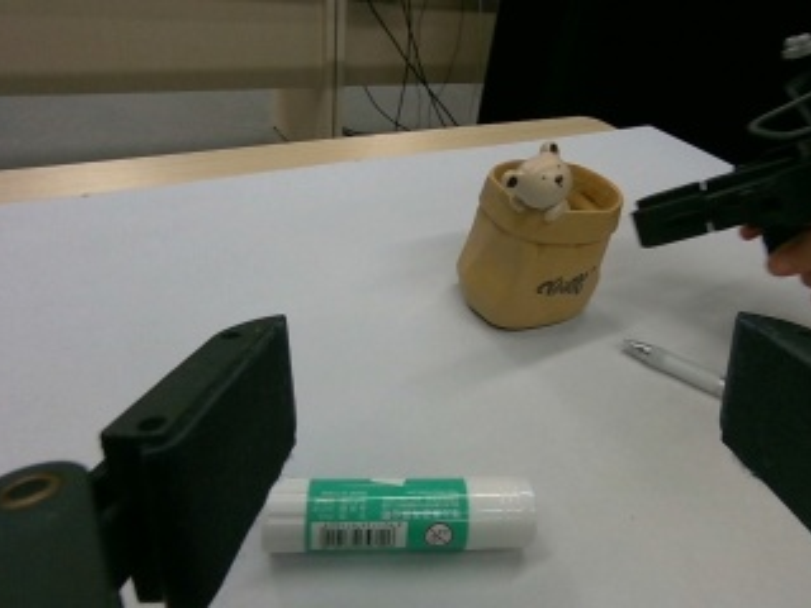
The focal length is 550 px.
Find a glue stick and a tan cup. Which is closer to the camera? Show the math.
Glue stick: at (449, 513), depth: about 19.5 cm
Tan cup: at (530, 259), depth: about 28.8 cm
Compare the depths: 19.5 < 28.8
Closer to the camera: glue stick
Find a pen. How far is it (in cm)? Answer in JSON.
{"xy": [670, 363], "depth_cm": 30.6}
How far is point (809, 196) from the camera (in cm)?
27.1
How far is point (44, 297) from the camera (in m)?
0.279
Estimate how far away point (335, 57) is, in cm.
161.5
